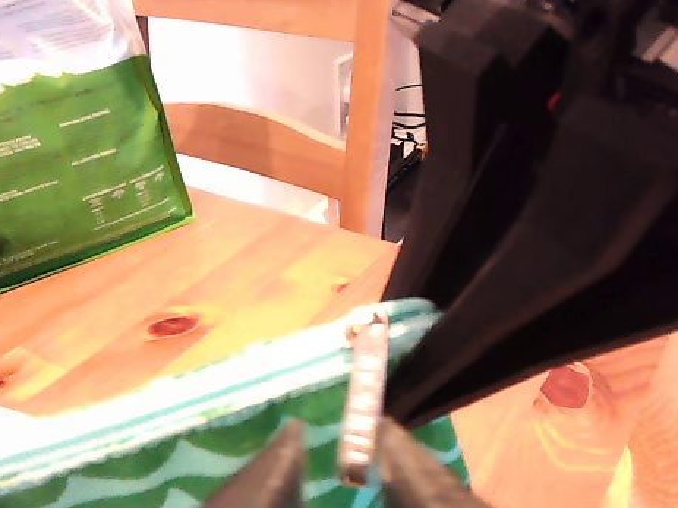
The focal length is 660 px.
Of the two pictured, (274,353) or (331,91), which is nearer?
(274,353)

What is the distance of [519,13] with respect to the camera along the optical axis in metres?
0.14

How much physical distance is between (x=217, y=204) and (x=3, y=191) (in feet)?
0.55

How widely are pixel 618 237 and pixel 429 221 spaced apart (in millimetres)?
43

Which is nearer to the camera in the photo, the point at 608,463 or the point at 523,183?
the point at 523,183

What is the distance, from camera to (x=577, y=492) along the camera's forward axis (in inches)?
11.31

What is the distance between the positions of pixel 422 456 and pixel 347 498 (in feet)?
0.11

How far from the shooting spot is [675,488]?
0.29 m

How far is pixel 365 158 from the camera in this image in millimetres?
559

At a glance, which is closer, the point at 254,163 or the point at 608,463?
the point at 608,463

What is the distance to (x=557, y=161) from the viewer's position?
11.7 cm

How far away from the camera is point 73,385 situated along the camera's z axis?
35.8cm

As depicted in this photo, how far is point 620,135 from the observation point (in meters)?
0.10

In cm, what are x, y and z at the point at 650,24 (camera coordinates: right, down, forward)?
(5.4, -4.0, 12.1)

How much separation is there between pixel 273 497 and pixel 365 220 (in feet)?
1.59

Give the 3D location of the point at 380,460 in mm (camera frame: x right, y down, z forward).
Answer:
(7, 35, 112)

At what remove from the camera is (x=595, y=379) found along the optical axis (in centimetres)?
34.7

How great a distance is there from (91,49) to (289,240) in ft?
0.59

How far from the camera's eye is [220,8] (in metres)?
0.60

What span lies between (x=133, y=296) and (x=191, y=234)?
0.08 m

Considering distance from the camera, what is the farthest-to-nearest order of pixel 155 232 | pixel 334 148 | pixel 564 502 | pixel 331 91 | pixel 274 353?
pixel 331 91 > pixel 334 148 > pixel 155 232 > pixel 564 502 > pixel 274 353

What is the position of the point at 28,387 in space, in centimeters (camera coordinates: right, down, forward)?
(-17.1, 7.4, 35.8)

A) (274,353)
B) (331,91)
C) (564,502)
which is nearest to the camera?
(274,353)
